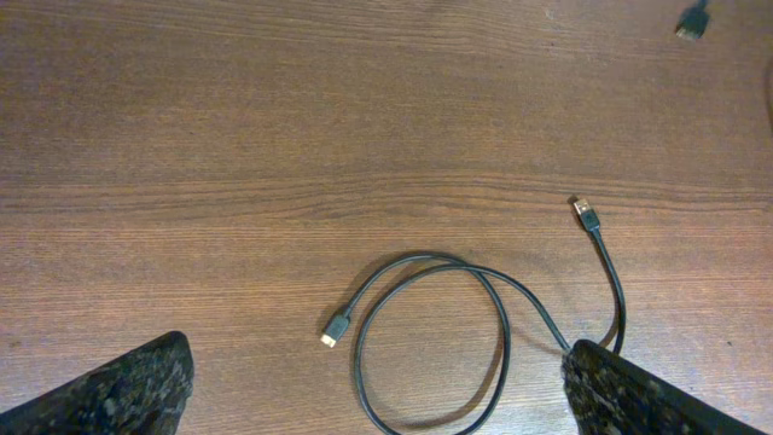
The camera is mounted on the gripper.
<question>What's the remaining forward stroke to the small plug at (336, 326)? Report lengths in cm. A rough figure will do. Don't use digits.</question>
<answer>Seventeen centimetres</answer>
<question>Tell me whether the small plug at (336, 326) sits left of the fingers.</question>
<answer>Yes</answer>
